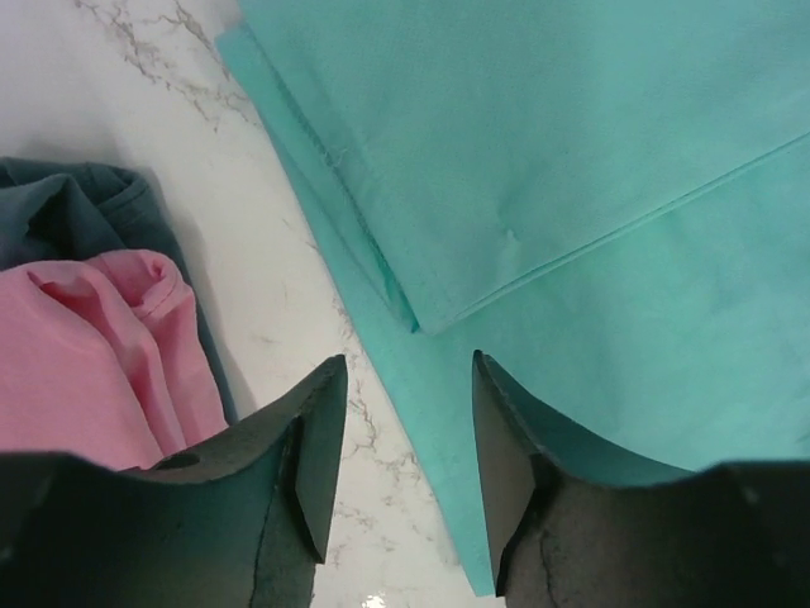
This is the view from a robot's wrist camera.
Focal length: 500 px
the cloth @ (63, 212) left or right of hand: Left
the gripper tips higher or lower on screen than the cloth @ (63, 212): Lower
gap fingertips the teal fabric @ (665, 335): 13.7 centimetres
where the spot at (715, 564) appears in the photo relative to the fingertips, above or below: Below
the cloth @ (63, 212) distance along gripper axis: 5.2 centimetres
